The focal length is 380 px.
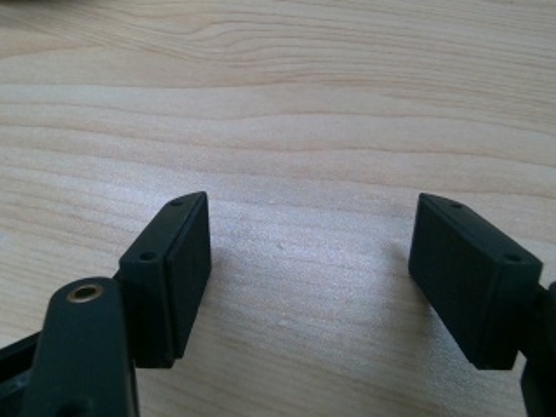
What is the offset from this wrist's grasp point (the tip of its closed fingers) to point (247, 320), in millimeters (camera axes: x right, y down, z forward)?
(-18, 24, -10)

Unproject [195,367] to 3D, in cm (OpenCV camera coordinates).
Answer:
(-2.1, 4.1, 9.7)

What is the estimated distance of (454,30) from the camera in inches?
6.32

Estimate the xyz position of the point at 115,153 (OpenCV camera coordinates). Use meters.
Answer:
(-0.055, -0.019, 0.129)

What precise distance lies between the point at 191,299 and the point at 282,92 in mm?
91

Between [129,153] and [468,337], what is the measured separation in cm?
11.3

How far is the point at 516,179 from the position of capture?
124 mm

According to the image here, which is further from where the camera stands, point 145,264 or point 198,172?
point 198,172

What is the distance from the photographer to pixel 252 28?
160 mm

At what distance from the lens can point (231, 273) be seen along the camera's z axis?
0.11 meters

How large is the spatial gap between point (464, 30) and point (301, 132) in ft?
0.30

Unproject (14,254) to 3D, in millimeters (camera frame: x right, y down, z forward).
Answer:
(-78, 14, 111)

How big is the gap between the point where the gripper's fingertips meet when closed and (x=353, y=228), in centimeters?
1.4

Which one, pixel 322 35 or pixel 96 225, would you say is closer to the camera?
pixel 96 225

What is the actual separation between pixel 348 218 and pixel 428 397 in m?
0.05

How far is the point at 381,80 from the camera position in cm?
14.5

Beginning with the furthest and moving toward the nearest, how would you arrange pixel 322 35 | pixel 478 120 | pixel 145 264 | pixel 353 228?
pixel 322 35 > pixel 478 120 > pixel 353 228 > pixel 145 264

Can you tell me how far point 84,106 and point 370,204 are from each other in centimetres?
10.9

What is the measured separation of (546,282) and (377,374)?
58 mm

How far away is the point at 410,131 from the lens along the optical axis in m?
0.13

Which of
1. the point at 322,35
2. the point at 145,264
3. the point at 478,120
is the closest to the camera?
the point at 145,264

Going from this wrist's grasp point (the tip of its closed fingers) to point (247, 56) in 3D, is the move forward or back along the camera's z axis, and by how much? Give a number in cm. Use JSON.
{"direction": "forward", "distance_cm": 3.9}

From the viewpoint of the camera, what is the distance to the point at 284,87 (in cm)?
14.4

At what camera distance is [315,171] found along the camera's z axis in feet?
0.41

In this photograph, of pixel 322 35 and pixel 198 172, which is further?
pixel 322 35

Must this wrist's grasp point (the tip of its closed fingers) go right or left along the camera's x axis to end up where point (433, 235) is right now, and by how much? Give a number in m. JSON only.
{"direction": "right", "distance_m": 0.025}

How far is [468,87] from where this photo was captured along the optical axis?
5.68 inches
